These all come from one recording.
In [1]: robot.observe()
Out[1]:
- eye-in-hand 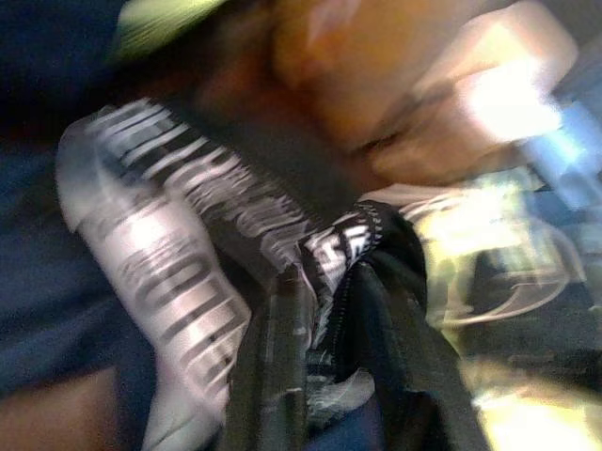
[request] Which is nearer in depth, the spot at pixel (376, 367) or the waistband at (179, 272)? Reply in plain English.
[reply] The nearer to the camera, of the spot at pixel (376, 367) and the waistband at (179, 272), is the spot at pixel (376, 367).
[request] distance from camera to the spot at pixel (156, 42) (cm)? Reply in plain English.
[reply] Looking through the camera, the spot at pixel (156, 42) is about 27.9 cm away.
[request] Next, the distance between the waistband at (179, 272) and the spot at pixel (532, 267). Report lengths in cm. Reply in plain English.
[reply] The actual distance between the waistband at (179, 272) and the spot at pixel (532, 267) is close to 31.5 cm.
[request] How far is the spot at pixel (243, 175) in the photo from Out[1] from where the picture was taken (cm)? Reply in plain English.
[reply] By my estimate, the spot at pixel (243, 175) in the photo from Out[1] is 19.9 cm from the camera.
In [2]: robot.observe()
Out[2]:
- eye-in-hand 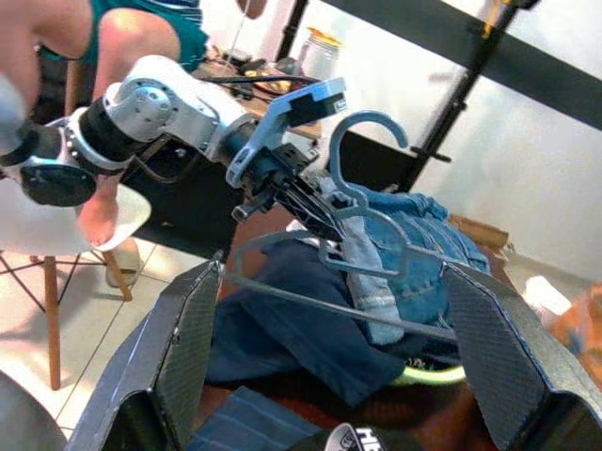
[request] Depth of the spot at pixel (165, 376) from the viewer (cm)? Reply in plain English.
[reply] Relative to the camera, the spot at pixel (165, 376) sits at a depth of 6.9 cm.
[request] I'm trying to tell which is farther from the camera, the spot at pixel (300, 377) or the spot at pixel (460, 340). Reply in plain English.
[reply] Of the spot at pixel (300, 377) and the spot at pixel (460, 340), the camera is farther from the spot at pixel (300, 377).
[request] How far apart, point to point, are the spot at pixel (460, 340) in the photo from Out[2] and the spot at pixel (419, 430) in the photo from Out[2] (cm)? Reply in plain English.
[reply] A string stretched from the spot at pixel (460, 340) in the photo from Out[2] to the spot at pixel (419, 430) in the photo from Out[2] would measure 40.0 cm.
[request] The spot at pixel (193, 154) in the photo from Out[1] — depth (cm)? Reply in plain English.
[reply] Measured from the camera, the spot at pixel (193, 154) in the photo from Out[1] is 20.4 cm away.
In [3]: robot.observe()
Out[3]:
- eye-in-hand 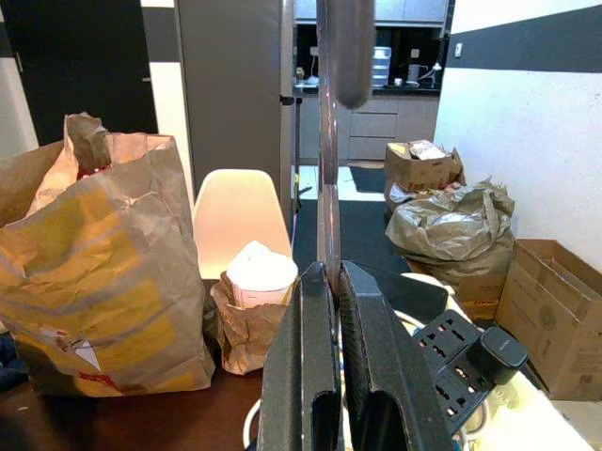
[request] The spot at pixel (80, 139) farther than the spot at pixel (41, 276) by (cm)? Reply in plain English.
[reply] From the camera, the spot at pixel (80, 139) is more distant than the spot at pixel (41, 276) by 12.6 cm.
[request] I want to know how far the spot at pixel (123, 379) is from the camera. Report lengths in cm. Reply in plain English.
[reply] The spot at pixel (123, 379) appears at a camera distance of 39.7 cm.
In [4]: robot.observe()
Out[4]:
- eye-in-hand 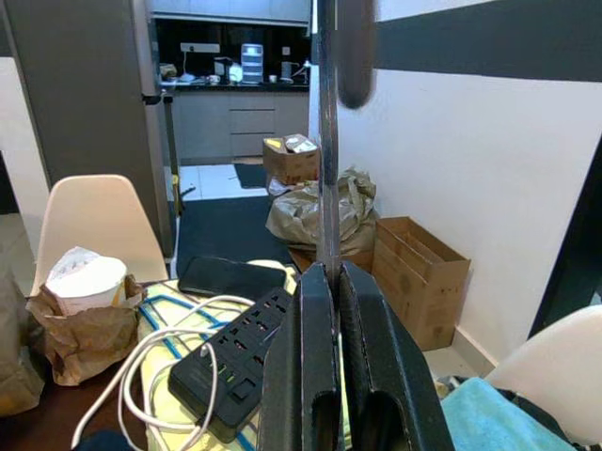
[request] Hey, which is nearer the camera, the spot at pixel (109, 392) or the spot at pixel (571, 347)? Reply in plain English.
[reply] For the spot at pixel (109, 392) versus the spot at pixel (571, 347), closer to the camera is the spot at pixel (109, 392).
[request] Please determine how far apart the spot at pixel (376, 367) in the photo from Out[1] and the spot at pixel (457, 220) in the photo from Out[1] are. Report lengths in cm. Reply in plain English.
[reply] The 3D distance between the spot at pixel (376, 367) in the photo from Out[1] and the spot at pixel (457, 220) in the photo from Out[1] comes to 38.9 cm.
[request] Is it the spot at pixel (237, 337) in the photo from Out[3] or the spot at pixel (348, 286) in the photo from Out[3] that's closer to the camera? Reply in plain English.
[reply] Looking at the spot at pixel (237, 337) in the photo from Out[3] and the spot at pixel (348, 286) in the photo from Out[3], the camera sits closer to the spot at pixel (348, 286) in the photo from Out[3].
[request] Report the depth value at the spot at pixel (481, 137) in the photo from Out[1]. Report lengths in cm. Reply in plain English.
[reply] The spot at pixel (481, 137) in the photo from Out[1] sits 41.2 cm from the camera.
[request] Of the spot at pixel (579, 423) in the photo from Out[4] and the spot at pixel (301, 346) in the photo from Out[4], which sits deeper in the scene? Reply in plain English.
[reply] Between the spot at pixel (579, 423) in the photo from Out[4] and the spot at pixel (301, 346) in the photo from Out[4], the object deeper in the scene is the spot at pixel (579, 423) in the photo from Out[4].
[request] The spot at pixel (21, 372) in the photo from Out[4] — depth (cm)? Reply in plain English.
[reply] The spot at pixel (21, 372) in the photo from Out[4] has a depth from the camera of 42.4 cm.
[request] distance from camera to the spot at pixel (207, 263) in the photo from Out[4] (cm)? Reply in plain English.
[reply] In camera coordinates, the spot at pixel (207, 263) in the photo from Out[4] has a depth of 65.6 cm.
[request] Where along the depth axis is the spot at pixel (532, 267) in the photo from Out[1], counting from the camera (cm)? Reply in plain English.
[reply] The depth of the spot at pixel (532, 267) in the photo from Out[1] is 34.3 cm.
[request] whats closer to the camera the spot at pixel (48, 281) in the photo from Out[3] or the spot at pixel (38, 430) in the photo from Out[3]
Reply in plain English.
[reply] Measured from the camera, the closer of the spot at pixel (48, 281) in the photo from Out[3] and the spot at pixel (38, 430) in the photo from Out[3] is the spot at pixel (48, 281) in the photo from Out[3].
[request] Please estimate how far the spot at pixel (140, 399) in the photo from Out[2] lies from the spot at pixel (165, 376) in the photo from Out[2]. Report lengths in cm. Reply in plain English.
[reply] The estimated distance from the spot at pixel (165, 376) in the photo from Out[2] to the spot at pixel (140, 399) in the photo from Out[2] is 0.5 cm.
